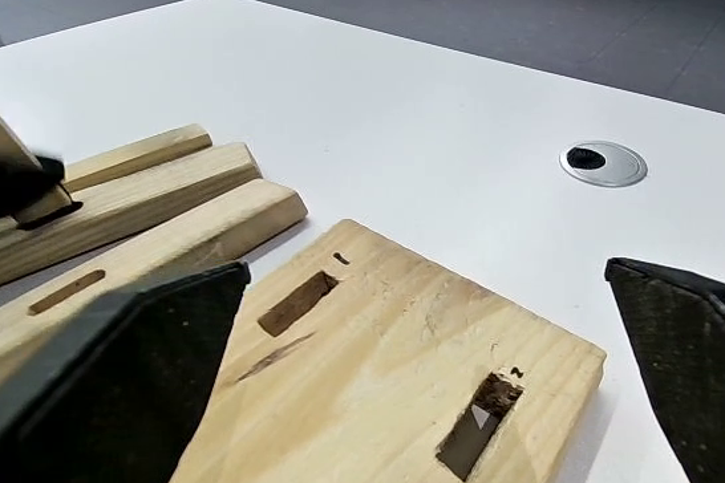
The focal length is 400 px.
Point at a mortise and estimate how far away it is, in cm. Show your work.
Pixel: (299, 303)
Edge pixels: (265, 329), (331, 276)
Apparent size = sqrt((331 - 265)^2 + (329 - 276)^2) = 85 px
True size ≈ 3.5 cm
Distance = focal length * true size / apparent size = 400 * 3.5 / 85 = 16.5 cm
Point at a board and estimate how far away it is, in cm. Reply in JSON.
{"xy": [364, 348], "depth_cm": 15.0}
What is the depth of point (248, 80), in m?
0.41
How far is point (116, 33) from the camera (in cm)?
53.1
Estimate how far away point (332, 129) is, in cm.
33.1
